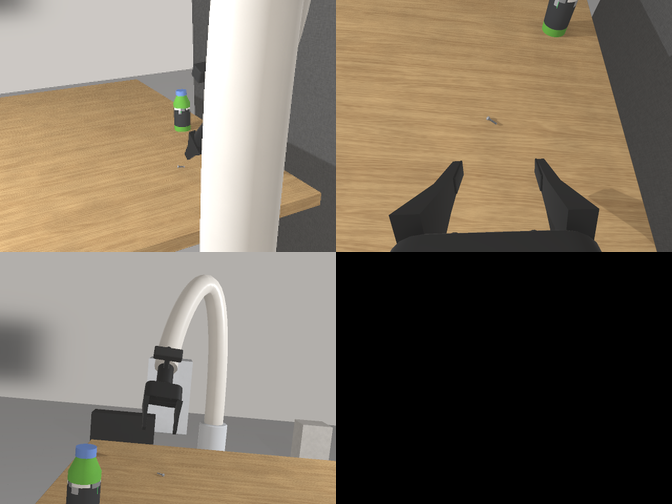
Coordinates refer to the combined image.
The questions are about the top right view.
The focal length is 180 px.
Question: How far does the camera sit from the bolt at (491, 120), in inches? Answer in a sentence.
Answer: The camera sees the bolt at (491, 120) at a depth of 10.3 inches.

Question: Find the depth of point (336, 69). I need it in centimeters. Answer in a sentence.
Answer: In camera coordinates, point (336, 69) has a depth of 28.9 centimeters.

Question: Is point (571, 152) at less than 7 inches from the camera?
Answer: No.

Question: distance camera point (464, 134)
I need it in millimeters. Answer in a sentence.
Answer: The estimated depth of point (464, 134) from the camera is 252 millimeters.

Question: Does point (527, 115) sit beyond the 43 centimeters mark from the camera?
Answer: No.

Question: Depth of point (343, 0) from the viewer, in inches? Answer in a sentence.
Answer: The estimated depth of point (343, 0) from the camera is 14.6 inches.

